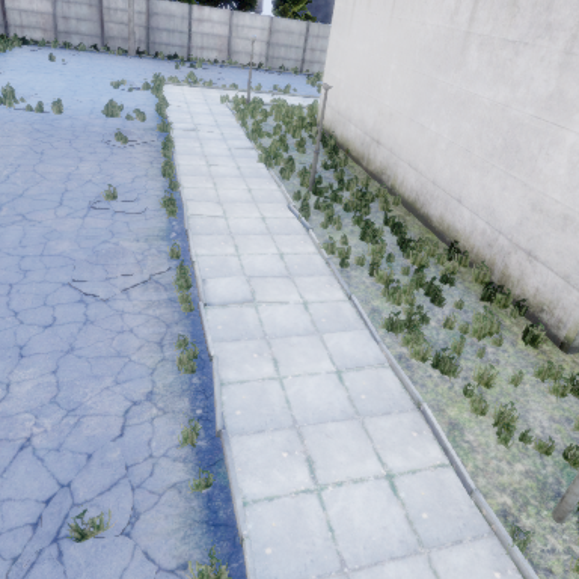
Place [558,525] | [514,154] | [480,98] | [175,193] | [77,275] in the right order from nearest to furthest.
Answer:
[558,525]
[77,275]
[514,154]
[480,98]
[175,193]

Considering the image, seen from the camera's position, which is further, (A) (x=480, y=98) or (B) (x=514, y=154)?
(A) (x=480, y=98)

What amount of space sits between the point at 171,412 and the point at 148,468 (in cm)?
91

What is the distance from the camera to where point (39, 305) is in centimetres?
879

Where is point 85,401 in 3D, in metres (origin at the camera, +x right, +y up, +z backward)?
(-2.86, -1.53, -7.15)

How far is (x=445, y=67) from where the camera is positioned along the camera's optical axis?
1246 centimetres

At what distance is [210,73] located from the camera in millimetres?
30862

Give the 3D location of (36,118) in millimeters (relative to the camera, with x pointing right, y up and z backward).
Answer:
(-9363, 6437, -17777)

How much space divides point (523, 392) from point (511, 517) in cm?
260

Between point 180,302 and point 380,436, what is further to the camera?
point 180,302

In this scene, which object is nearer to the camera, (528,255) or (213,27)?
(528,255)

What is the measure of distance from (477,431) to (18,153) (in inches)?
576

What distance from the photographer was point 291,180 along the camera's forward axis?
621 inches

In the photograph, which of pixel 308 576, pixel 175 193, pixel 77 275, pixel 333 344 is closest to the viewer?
pixel 308 576

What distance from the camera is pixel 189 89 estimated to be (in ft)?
84.0

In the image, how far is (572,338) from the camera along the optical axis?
30.6 feet

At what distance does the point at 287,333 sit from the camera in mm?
8970

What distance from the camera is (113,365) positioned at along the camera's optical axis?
25.6 feet

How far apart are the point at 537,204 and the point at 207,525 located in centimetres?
858

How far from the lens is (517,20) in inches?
389

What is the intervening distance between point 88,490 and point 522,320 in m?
8.70

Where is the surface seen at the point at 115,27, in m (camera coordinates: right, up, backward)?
(-11.94, 18.06, -31.93)

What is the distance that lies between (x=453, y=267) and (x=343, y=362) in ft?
13.9
